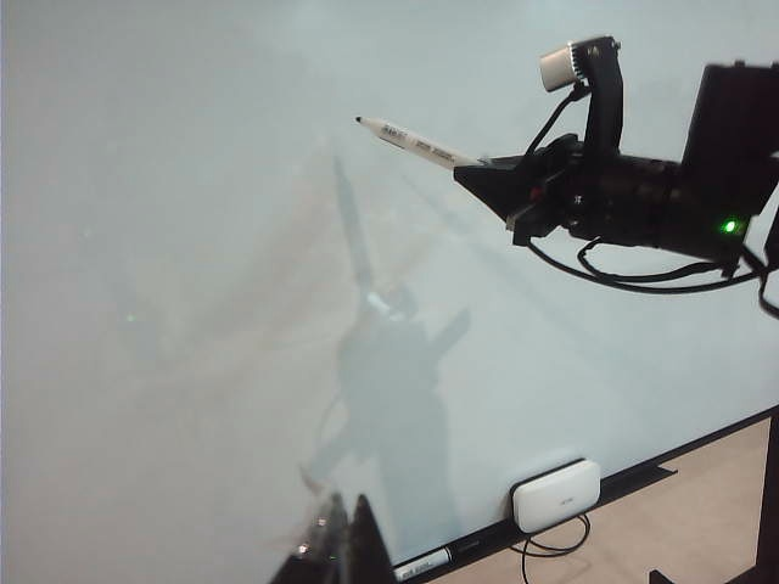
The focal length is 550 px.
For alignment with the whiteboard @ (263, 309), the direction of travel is left.
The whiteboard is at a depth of 519 millimeters.
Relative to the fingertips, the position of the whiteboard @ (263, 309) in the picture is higher.
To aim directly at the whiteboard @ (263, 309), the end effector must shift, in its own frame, down.
